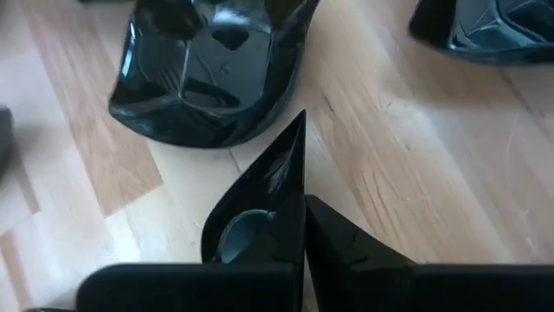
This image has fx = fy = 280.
Find: distance between gripper tips and the teardrop plate at (269,185). No need to be exact.

~2 centimeters

